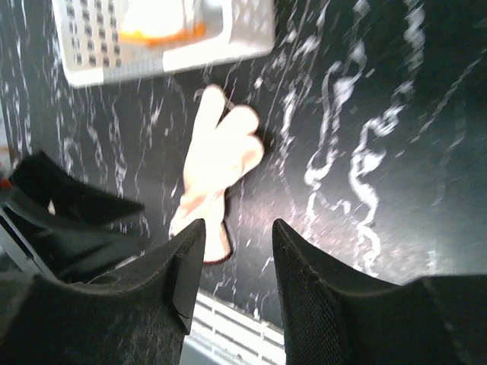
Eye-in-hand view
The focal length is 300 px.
**Fingertips to the cream glove at column 225, row 150, what's the distance?**
Around 169 mm to the cream glove at column 225, row 150.

